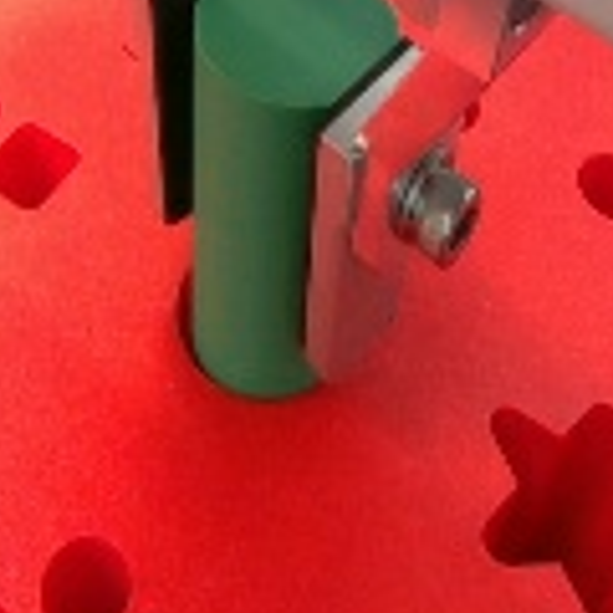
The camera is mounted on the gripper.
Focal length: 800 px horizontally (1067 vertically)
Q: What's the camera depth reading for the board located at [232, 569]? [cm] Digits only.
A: 14.0
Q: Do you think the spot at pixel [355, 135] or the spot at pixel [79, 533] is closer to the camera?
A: spot at pixel [355, 135]
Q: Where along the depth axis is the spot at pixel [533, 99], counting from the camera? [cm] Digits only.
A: 20.9
